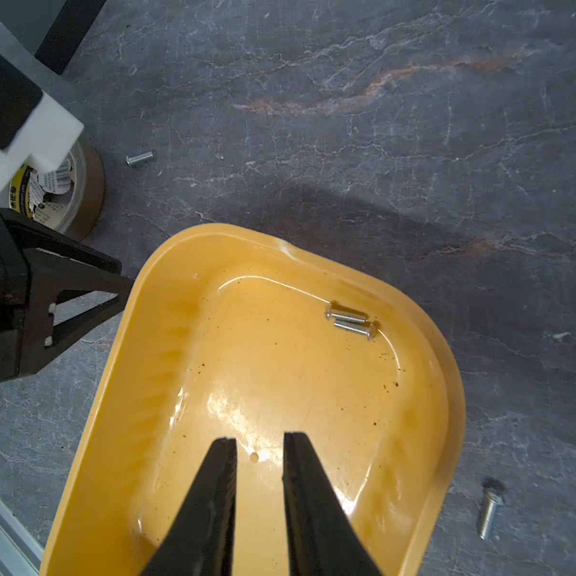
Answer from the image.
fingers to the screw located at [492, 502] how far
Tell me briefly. Looks like 0.149 metres.
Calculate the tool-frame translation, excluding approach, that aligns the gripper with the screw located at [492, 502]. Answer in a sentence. Go 0.118 metres to the right and 0.081 metres down.
